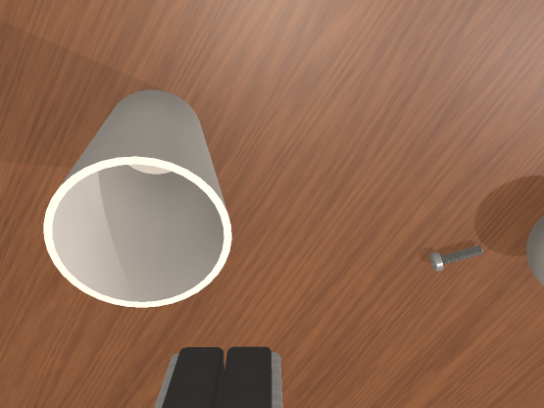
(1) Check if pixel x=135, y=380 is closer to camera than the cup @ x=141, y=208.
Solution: no
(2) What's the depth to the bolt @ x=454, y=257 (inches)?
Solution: The range from the camera to the bolt @ x=454, y=257 is 13.3 in.
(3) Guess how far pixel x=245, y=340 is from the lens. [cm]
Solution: The distance from the camera to pixel x=245, y=340 is 36.6 cm.
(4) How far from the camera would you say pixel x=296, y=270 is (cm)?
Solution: The camera is separated from pixel x=296, y=270 by 33.9 cm.
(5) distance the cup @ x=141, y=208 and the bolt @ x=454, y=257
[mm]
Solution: A straight line from the cup @ x=141, y=208 to the bolt @ x=454, y=257 would be 192 mm long.
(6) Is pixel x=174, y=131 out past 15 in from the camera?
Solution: no
